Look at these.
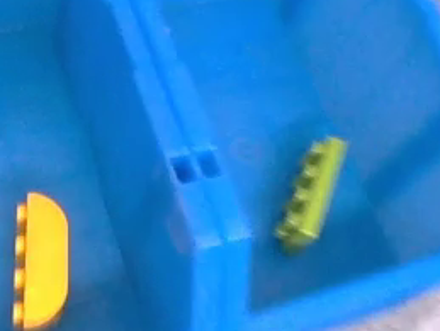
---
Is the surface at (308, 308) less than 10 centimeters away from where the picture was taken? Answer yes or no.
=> No
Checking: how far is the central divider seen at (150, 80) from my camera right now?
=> 26.8 centimeters
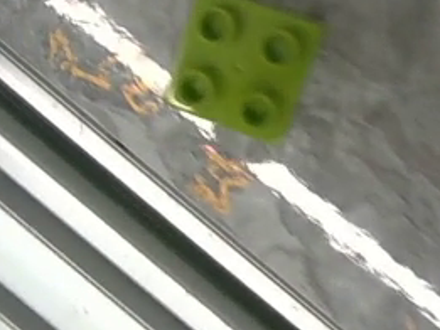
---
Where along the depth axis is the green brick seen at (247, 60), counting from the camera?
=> 15.9 centimeters
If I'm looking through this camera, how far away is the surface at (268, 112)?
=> 16.1 centimeters
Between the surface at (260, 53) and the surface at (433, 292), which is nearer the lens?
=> The surface at (260, 53)
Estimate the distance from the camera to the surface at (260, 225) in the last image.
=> 19.1 centimeters
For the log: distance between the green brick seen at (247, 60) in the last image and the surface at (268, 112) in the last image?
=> 1.4 centimeters
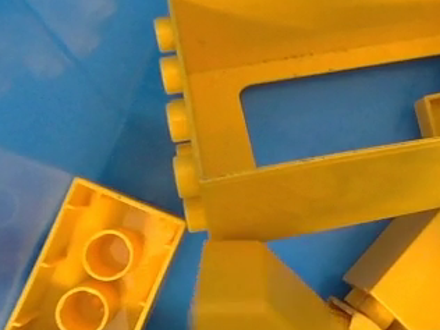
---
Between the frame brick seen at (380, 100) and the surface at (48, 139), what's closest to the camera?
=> The surface at (48, 139)
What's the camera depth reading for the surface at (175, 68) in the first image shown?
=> 27.4 centimeters
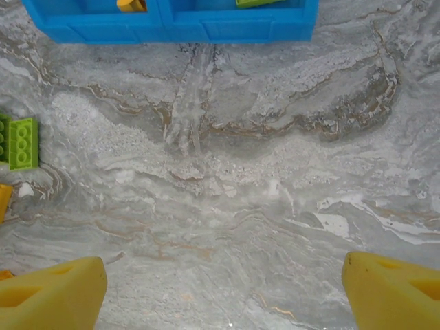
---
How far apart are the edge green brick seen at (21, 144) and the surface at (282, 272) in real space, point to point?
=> 34.6 centimeters
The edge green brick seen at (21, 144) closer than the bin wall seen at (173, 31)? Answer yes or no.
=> No
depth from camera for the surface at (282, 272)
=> 26.8 centimeters
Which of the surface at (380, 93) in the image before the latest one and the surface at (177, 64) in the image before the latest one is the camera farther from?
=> The surface at (380, 93) in the image before the latest one
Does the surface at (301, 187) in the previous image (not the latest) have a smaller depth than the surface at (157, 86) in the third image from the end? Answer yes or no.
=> Yes
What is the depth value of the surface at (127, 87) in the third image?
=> 16.2 centimeters
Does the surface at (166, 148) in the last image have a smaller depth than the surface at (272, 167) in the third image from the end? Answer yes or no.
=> No
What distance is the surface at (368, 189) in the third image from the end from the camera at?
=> 18.0 centimeters
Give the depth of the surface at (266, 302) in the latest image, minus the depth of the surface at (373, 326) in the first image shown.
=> -10.4 centimeters
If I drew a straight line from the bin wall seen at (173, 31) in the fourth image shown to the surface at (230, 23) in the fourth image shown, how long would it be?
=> 6.4 centimeters
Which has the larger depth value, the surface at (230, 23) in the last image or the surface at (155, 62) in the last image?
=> The surface at (155, 62) in the last image
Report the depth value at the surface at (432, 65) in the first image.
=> 33.1 centimeters
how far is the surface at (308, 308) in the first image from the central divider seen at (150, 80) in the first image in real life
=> 12.5 centimeters
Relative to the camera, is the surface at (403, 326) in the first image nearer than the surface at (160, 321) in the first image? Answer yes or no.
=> No
